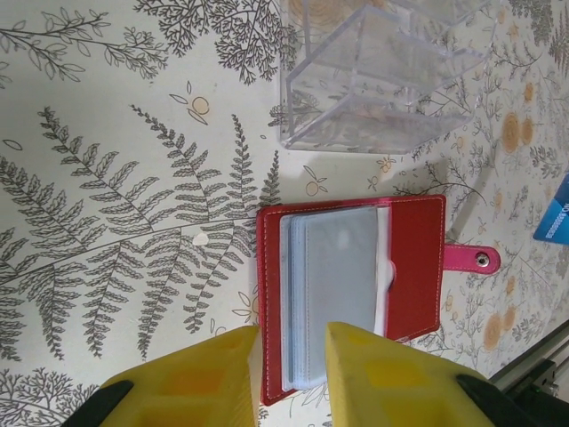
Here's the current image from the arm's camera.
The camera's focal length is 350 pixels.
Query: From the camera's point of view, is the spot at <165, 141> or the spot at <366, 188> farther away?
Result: the spot at <366, 188>
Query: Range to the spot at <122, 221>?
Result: 13.5 cm
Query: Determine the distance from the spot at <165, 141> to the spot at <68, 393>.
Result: 10.3 cm
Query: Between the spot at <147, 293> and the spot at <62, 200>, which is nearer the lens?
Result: the spot at <62, 200>
